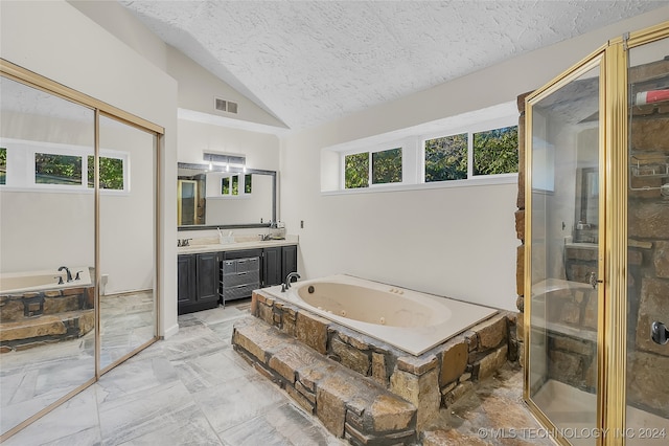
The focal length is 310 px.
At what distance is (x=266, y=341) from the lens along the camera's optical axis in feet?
8.30

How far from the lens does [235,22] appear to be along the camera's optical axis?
2.93m

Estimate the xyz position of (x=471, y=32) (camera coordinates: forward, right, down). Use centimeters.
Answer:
(230, 102, -141)

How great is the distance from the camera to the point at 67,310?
6.98 ft

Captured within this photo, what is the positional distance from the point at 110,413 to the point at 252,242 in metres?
2.80

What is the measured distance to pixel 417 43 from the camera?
2520 mm

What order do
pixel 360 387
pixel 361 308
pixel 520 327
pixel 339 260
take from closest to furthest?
pixel 360 387
pixel 520 327
pixel 361 308
pixel 339 260

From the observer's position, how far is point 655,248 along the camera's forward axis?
1.56m

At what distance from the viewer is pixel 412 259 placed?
322 centimetres

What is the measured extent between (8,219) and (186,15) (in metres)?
2.26

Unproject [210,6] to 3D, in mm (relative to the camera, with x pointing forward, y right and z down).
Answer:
(2824, -1129, -1968)

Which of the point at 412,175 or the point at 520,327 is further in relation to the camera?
the point at 412,175

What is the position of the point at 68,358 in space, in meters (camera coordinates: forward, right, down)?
(2.12, -1.82, 0.93)

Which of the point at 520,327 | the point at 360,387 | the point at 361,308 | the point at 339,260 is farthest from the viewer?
the point at 339,260

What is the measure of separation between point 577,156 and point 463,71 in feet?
4.35

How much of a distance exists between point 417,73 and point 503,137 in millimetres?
993

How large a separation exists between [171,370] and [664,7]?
4.07 m

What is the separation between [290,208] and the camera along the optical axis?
191 inches

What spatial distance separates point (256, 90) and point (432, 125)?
225 centimetres

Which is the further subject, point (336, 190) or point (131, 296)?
point (336, 190)

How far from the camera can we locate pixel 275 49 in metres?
3.12

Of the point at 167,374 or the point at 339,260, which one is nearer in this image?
the point at 167,374

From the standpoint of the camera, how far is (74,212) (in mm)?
2146
